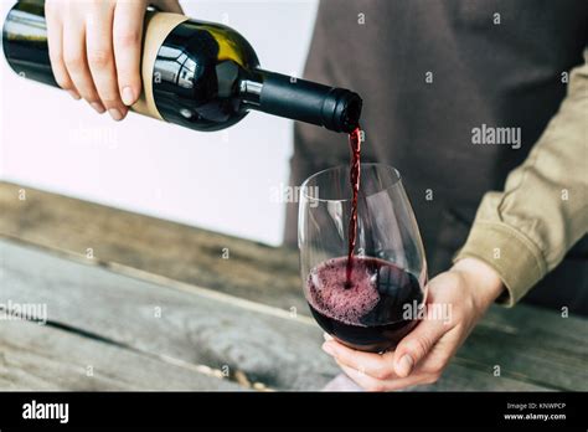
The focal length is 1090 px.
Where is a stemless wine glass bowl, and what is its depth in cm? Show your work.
Location: (372, 261)
Endpoints: (345, 166), (377, 350)
Apparent size = √((377 - 345)² + (350 - 166)²) = 187 px
True size ≈ 12.5 cm
Depth = focal length × true size / apparent size = 1090 × 12.5 / 187 = 72.9 cm
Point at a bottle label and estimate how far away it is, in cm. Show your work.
Location: (150, 55)
Endpoints: (143, 113), (163, 13)
Apparent size = √((163 - 143)² + (113 - 13)²) = 102 px
True size ≈ 7.4 cm
Depth = focal length × true size / apparent size = 1090 × 7.4 / 102 = 79.1 cm
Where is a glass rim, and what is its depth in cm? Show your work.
Location: (346, 166)
Endpoints: (300, 189), (400, 174)
Apparent size = √((400 - 300)² + (189 - 174)²) = 101 px
True size ≈ 6.8 cm
Depth = focal length × true size / apparent size = 1090 × 6.8 / 101 = 73.4 cm
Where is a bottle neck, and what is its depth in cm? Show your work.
Location: (300, 99)
Endpoints: (240, 85), (360, 114)
Apparent size = √((360 - 240)² + (114 - 85)²) = 123 px
True size ≈ 8.1 cm
Depth = focal length × true size / apparent size = 1090 × 8.1 / 123 = 71.8 cm
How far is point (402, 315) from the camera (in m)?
0.734
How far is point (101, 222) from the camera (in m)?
1.048
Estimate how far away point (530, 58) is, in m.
0.952
